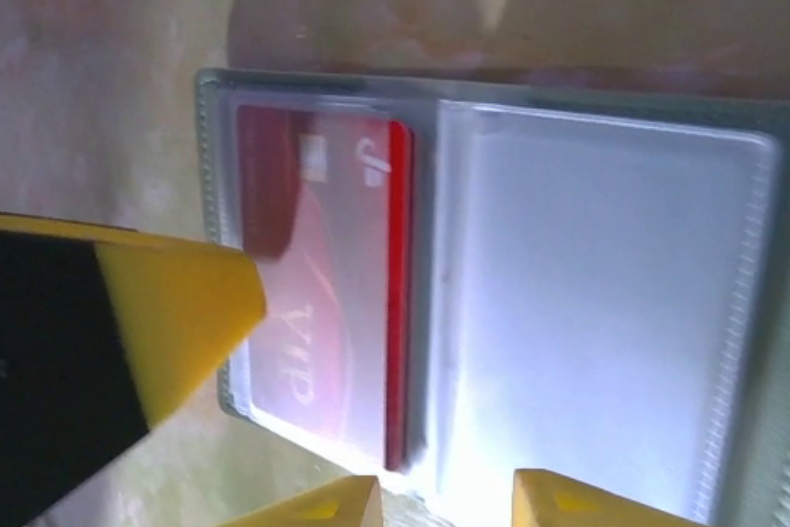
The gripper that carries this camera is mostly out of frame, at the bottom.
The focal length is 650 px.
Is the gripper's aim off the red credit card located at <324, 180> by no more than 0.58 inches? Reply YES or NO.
NO
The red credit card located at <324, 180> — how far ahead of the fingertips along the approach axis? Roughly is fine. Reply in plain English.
Projected onto the approach axis, the distance from the fingertips to the red credit card located at <324, 180> comes to 7 centimeters.
